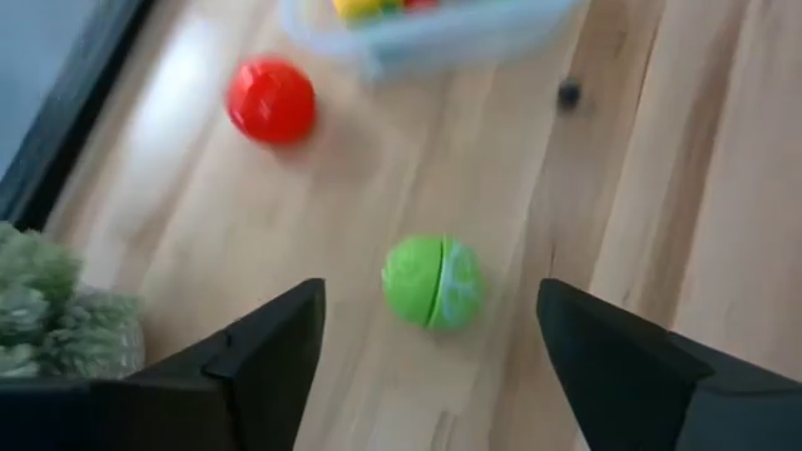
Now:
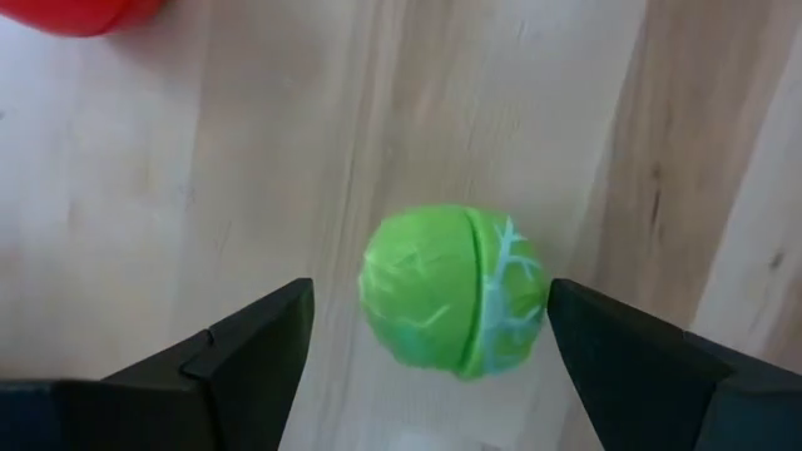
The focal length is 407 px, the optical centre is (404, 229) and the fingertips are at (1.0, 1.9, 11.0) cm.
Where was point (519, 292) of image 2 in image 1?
[462, 270]
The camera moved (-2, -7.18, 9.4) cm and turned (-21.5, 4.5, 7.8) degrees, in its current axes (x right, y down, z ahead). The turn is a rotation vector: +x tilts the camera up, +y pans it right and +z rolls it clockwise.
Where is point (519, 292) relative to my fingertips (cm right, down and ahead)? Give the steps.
Match in image 1: (462, 270)
Lens distortion: small
With the camera's turn undone = (462, 270) rotated by (21.5, -4.5, -7.8) degrees = (425, 108)
Disparity in y = 108 - 292 = -184 px
Pixels from centre = 108 - 229 = -121 px
Depth = (focal length * move down - pixels from centre * move ahead) / disparity = (407 * (-7.18) - (-121) * 9.4) / (-184) = (-2922.26 - (-1137.4)) / (-184) = -1784.86 / (-184) = 9.7 cm
Right of the camera = (x - centre x) * depth / focal length = (519 - 404) * 9.7 / 407 = 2.7 cm
Down from the camera = (y - centre y) * depth / focal length = (292 - 229) * 9.7 / 407 = 1.5 cm
From the fingertips = (right, down, depth) - fingertips = (2.7, 1.5, 9.7) - (1.0, 1.9, 11.0) = (1.7, -0.4, -1.3) cm
Between the fingers? yes
